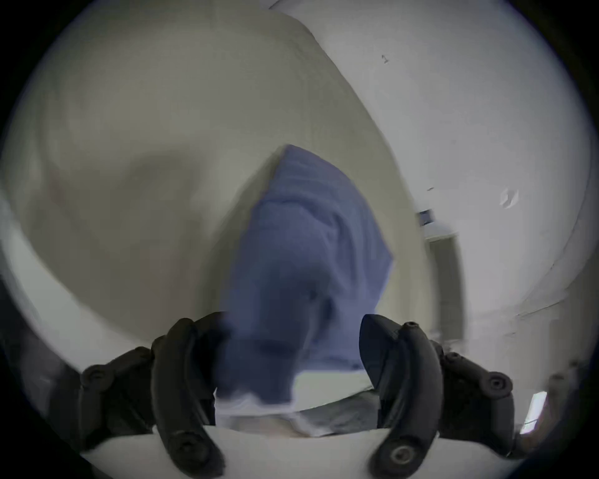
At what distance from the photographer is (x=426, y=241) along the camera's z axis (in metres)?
1.47

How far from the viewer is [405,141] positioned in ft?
2.83

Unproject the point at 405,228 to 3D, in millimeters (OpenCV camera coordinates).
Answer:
(466, -52, 691)

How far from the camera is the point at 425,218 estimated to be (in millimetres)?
1293

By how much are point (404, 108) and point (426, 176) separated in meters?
0.52

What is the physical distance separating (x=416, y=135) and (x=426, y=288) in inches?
39.02

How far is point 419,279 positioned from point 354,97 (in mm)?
984

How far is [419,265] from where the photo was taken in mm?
863

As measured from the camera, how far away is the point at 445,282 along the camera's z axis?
3.699 feet

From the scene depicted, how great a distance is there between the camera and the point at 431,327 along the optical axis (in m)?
1.01

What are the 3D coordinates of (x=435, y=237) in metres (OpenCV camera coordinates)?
(1.329, -0.024, 1.415)

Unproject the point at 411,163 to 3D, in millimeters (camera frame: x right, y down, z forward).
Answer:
(749, -518, 966)

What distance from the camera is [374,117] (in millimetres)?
814

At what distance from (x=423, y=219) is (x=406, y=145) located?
2.391 feet

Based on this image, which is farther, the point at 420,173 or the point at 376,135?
the point at 420,173

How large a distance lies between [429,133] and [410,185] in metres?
0.43

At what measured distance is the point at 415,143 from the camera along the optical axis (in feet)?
2.78

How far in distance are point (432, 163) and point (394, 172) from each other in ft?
1.28

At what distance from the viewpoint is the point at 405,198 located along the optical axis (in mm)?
955

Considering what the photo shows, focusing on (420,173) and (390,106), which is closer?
(390,106)
